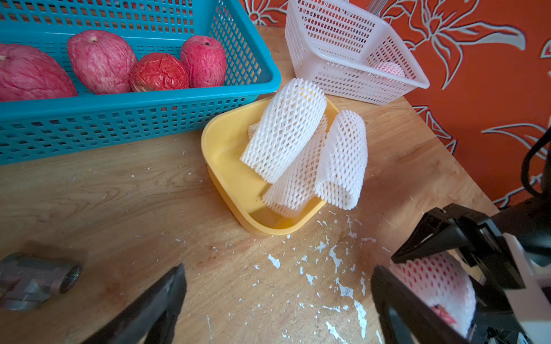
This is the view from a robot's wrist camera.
Left or right: which lateral move takes the gripper toward the yellow tray near (242, 187)?
A. right
B. left

B

The bare red-pink apple near (102, 56) and the teal basket near (184, 18): which one is closer to the gripper's fingertips?
A. the teal basket
B. the bare red-pink apple

B

Picture-wise, does getting the bare red-pink apple near (102, 56) to the yellow tray near (242, 187) require moving it down or up?
A. up
B. down

B

